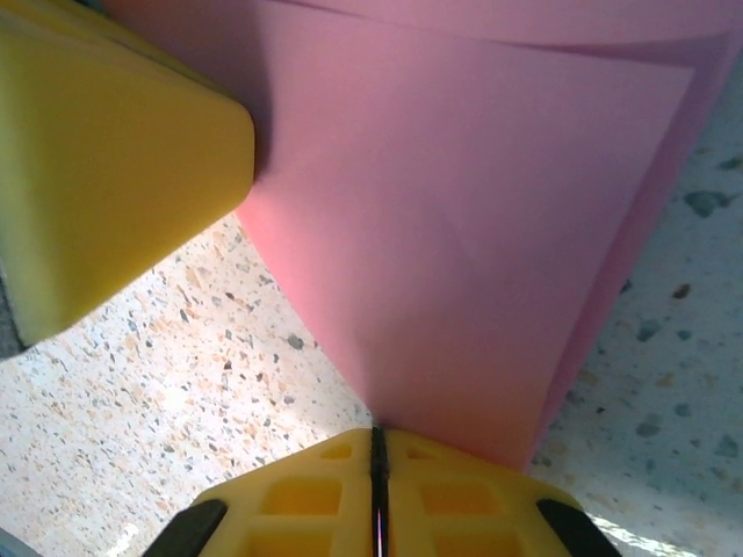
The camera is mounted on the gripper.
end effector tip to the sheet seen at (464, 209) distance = 54mm
